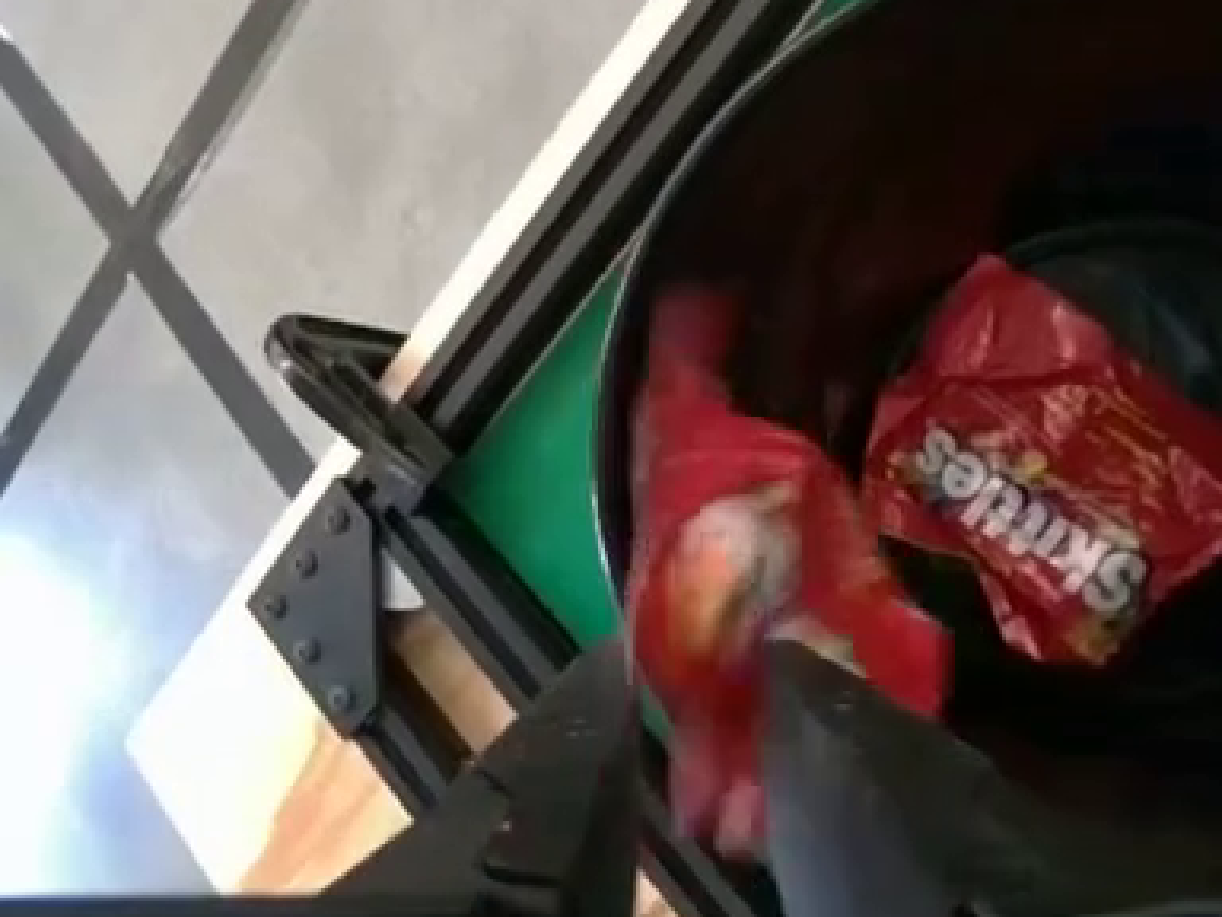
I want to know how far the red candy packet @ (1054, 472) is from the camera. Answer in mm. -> 231 mm.
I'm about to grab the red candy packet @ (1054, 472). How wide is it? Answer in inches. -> 3.0 in, roughly.
